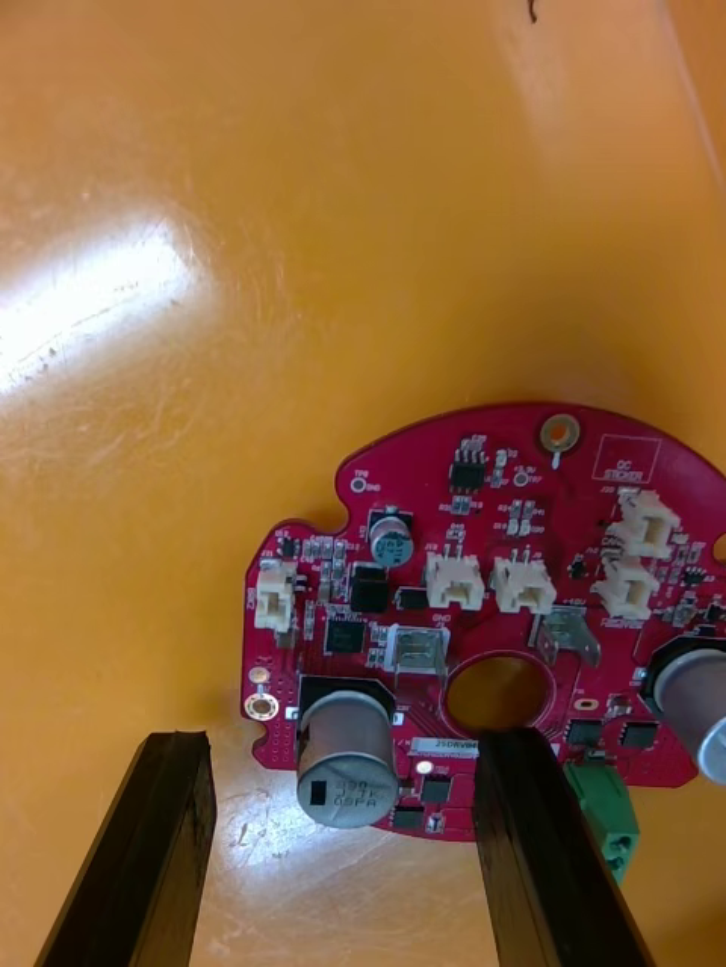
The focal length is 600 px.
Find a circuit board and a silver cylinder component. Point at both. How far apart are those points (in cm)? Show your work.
Circuit board: pixel (575, 552), depth ≈ 9.6 cm
Silver cylinder component: pixel (347, 763), depth ≈ 9.0 cm
Gap in the image plane ≈ 4.8 cm
Depth gap = 9.6 − 9.0 = 0.6 cm
Distance = √(gap in the image plane² + depth gap²) = √(4.8² + 0.6²) = 4.8 cm
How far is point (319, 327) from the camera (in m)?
0.100
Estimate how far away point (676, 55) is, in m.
0.094
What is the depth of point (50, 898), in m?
0.118
